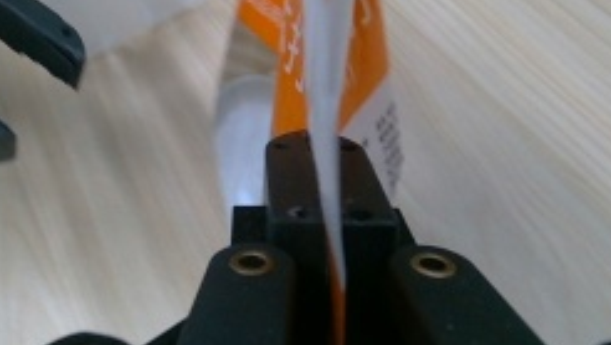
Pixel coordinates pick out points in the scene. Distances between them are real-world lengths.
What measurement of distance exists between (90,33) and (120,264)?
124 millimetres

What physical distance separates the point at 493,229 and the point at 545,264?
0.021 meters

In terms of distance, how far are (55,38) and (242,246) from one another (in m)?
0.126

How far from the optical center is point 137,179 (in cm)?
24.6

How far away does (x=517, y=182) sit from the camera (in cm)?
22.8

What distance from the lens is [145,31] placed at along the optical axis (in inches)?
11.43

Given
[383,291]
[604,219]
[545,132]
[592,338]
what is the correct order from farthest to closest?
[545,132], [604,219], [592,338], [383,291]

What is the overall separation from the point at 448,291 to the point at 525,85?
0.209m

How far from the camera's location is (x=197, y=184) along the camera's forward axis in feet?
0.795

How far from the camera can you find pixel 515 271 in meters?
0.209

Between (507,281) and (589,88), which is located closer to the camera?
(507,281)

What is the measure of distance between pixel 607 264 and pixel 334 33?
171mm

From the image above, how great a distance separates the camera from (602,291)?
0.203m

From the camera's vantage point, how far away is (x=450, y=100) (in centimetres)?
25.2

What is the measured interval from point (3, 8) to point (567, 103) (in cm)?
22.8

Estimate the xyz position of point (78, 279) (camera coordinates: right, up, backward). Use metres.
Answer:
(-0.097, -0.045, -0.224)

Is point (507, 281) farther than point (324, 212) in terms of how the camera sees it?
Yes

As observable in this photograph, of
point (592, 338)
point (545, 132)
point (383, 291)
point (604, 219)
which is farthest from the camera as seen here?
point (545, 132)

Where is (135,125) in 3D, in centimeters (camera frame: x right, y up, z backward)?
(-8.6, 2.4, -26.3)

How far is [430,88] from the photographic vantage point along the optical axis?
0.842 feet

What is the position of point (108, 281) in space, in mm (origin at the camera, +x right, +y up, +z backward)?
(-83, -46, -222)

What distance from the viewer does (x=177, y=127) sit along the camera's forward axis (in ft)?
0.852

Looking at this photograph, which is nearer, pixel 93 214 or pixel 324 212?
pixel 324 212
